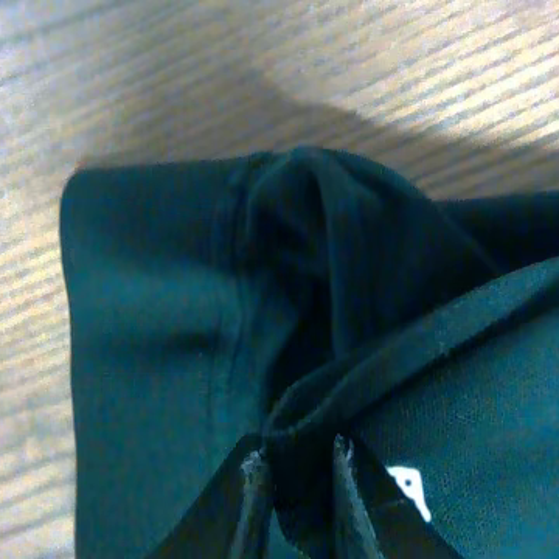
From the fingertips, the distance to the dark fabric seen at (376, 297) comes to 7.0 centimetres.
